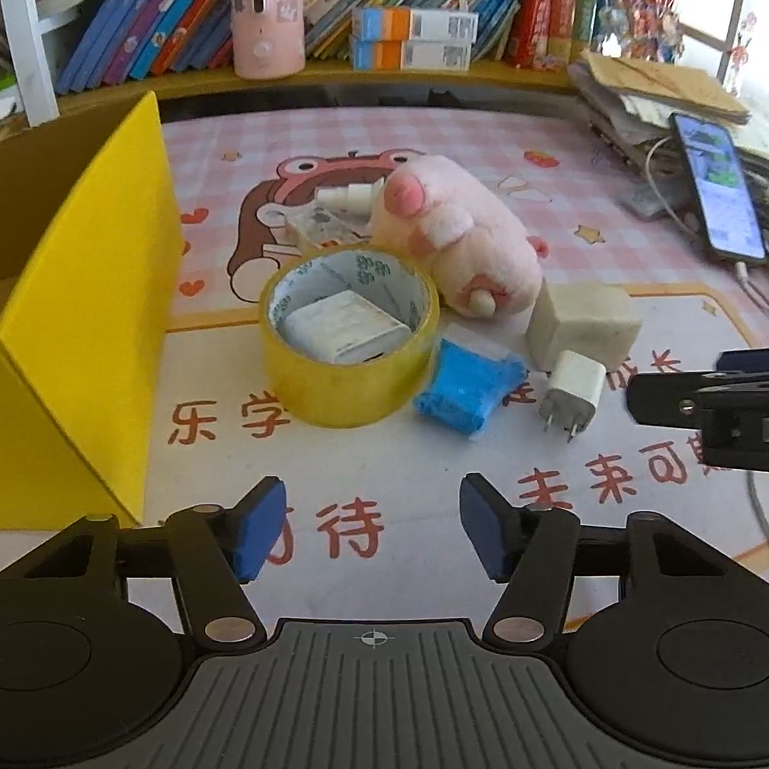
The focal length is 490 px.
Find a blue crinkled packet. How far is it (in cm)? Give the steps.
Position in the image: (467, 390)
Edges: (434, 371), (501, 401)
Size in pixels = sqrt((501 - 434)**2 + (401 - 371)**2) = 73 px
Physical size ~ 3.6 cm
Depth = focal length * physical size / size in pixels = 490 * 3.6 / 73 = 24.2 cm
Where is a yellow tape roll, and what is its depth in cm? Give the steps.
Position in the image: (350, 341)
Edges: (263, 348), (436, 324)
Size in pixels = sqrt((436 - 263)**2 + (348 - 324)**2) = 175 px
Physical size ~ 8.0 cm
Depth = focal length * physical size / size in pixels = 490 * 8.0 / 175 = 22.4 cm
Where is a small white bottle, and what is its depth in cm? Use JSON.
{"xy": [345, 197], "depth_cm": 32.9}
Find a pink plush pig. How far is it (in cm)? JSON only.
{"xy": [454, 235], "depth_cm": 24.4}
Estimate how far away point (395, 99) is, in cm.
73.5
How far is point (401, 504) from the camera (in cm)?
20.6
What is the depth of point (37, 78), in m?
0.415
